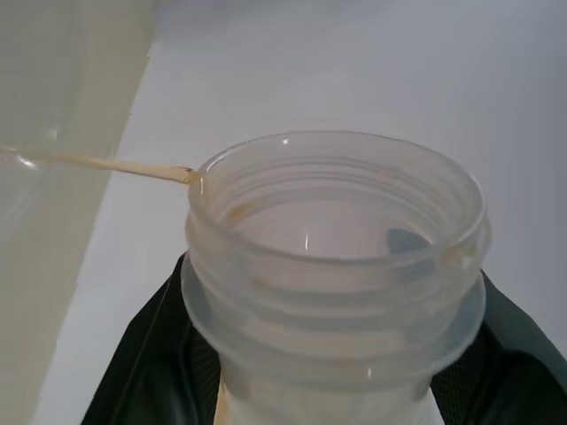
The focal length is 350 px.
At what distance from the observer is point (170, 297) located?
0.067 meters

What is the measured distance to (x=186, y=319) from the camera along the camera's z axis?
0.062 meters

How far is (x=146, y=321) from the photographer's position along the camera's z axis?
0.206ft

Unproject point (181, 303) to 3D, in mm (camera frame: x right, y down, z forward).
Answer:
(-18, 17, 66)

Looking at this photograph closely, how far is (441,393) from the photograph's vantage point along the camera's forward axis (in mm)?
71

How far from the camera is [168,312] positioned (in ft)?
0.211

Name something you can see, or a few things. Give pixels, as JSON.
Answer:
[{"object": "flask", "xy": [336, 265]}]

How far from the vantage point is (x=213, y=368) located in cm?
7.3

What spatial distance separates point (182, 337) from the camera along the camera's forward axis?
0.061 meters

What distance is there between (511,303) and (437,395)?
0.025 meters

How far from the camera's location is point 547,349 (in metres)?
0.066

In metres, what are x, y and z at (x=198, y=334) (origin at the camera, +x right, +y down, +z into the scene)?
(-0.014, 0.022, 0.063)
